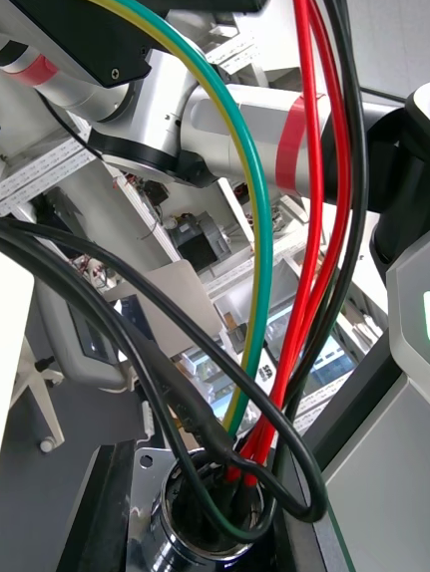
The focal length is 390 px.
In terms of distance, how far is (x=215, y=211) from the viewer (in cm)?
316.9

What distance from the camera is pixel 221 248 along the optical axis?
118.04 inches

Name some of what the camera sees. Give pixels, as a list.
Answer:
- metal socket (198, 529)

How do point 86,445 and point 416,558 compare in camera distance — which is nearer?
point 416,558

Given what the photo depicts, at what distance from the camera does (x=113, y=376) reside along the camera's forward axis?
1615 mm

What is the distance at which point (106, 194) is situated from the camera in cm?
265.4

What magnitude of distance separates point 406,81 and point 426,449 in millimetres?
3360

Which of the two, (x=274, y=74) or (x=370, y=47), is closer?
(x=274, y=74)

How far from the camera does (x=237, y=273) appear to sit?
10.338 ft

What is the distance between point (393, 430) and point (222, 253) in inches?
112.63

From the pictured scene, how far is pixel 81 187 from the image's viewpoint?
2.551m

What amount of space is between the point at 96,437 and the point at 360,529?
7.168 ft

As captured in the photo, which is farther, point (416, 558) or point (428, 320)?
point (428, 320)

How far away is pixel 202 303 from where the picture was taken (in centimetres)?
186.6

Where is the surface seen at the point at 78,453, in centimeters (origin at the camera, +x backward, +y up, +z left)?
(-187.1, -80.9, 65.6)

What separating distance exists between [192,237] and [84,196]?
2.742ft

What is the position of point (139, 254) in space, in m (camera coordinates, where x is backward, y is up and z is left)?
(-3.025, 0.243, 0.586)

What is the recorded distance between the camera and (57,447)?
175.3 cm
